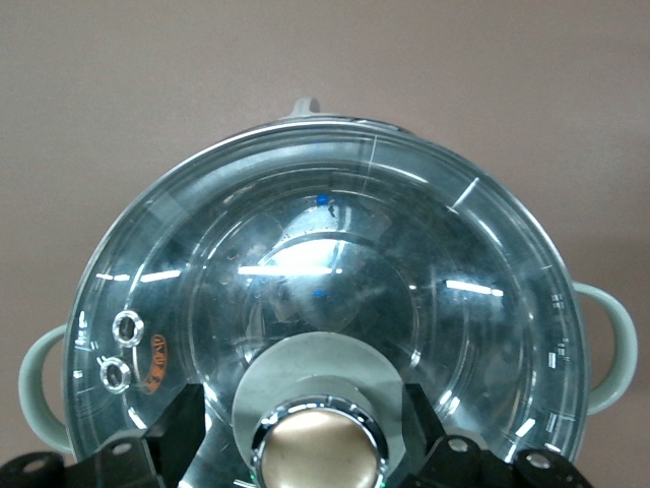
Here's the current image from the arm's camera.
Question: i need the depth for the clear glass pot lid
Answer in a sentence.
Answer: Its depth is about 182 millimetres.

